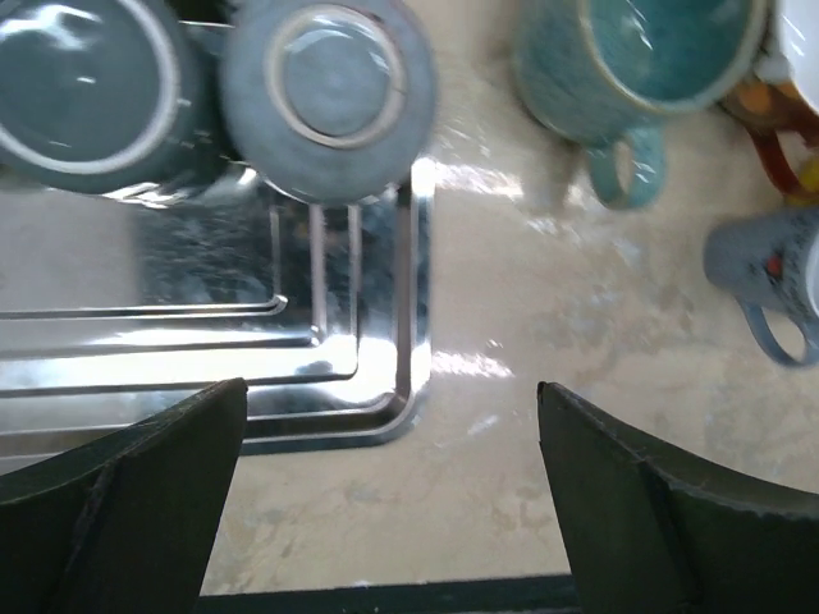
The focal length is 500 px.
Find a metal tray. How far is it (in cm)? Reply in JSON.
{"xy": [135, 306], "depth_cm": 27.8}
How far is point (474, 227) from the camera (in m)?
0.31
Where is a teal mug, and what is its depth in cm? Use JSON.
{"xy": [607, 69], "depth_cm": 21.7}
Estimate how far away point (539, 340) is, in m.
0.33
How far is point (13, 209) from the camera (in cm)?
25.8
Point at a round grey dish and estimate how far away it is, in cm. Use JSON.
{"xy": [330, 83], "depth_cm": 19.6}
